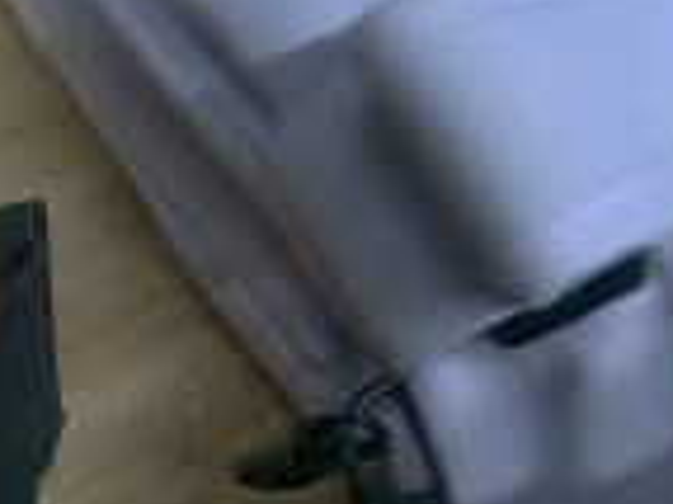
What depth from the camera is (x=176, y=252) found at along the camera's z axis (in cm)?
13.4

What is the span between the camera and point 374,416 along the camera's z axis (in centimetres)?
9.3

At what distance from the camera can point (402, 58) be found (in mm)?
84

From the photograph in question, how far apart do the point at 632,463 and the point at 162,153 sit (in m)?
0.06

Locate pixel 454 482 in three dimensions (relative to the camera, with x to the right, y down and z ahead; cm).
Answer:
(1.0, 2.1, 9.2)

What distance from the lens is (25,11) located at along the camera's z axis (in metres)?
0.13

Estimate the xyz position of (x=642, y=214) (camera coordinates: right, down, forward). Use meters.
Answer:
(0.025, -0.003, 0.084)

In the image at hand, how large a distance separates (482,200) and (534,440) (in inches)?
0.99

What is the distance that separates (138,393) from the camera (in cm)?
12.8

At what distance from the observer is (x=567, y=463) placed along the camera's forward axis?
0.309 ft

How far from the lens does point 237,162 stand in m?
0.10

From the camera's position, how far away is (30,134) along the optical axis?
136mm

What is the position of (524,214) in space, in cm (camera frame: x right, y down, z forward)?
(1.5, -0.3, 8.1)

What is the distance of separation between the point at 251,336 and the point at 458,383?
40 millimetres

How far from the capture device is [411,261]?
0.285 feet
